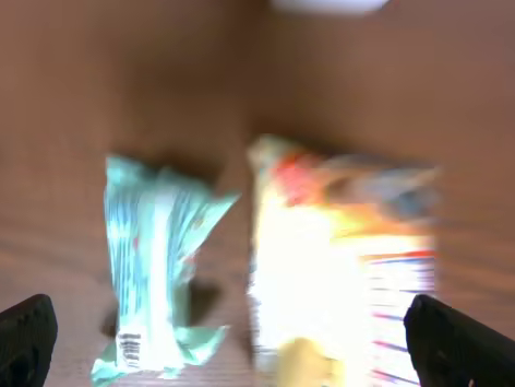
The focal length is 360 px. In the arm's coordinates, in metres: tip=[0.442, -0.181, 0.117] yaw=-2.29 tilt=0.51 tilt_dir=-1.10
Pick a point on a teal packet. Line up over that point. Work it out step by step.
Teal packet: at (153, 271)
Spot straight below the gripper: (188, 257)
Offset right in the picture ≈ -0.018 m
Offset up in the picture ≈ -0.007 m
Picture right, in the arm's axes = (cos(yaw), sin(yaw)) = (cos(-2.29), sin(-2.29)) = (-0.659, -0.752)
Picture up, in the arm's axes = (-sin(yaw), cos(yaw)) = (0.752, -0.659)
Move = offset right * picture right + offset up * picture up = -0.018 * (-0.659, -0.752) + (-0.007) * (0.752, -0.659) = (0.007, 0.018) m
Target = tip + move = (0.442, -0.181) + (0.007, 0.018) = (0.449, -0.163) m
Length of the move = sqrt(0.007^2 + 0.018^2) = 0.019 m
Already lined up (within 0.02 m)? 0.019 < 0.02, so yes
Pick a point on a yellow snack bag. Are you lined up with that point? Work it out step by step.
Yellow snack bag: at (345, 266)
Spot straight below the gripper: (188, 257)
Offset right in the picture ≈ 0.082 m
Offset up in the picture ≈ -0.004 m
Picture right, in the arm's axes = (cos(yaw), sin(yaw)) = (cos(-2.29), sin(-2.29)) = (-0.659, -0.752)
Picture up, in the arm's axes = (-sin(yaw), cos(yaw)) = (0.752, -0.659)
Move = offset right * picture right + offset up * picture up = 0.082 * (-0.659, -0.752) + (-0.004) * (0.752, -0.659) = (-0.057, -0.059) m
Target = tip + move = (0.442, -0.181) + (-0.057, -0.059) = (0.385, -0.240) m
Length of the move = sqrt((-0.057)^2 + (-0.059)^2) = 0.082 m
Lined up (within 0.02 m)? 0.082 >= 0.02, so no
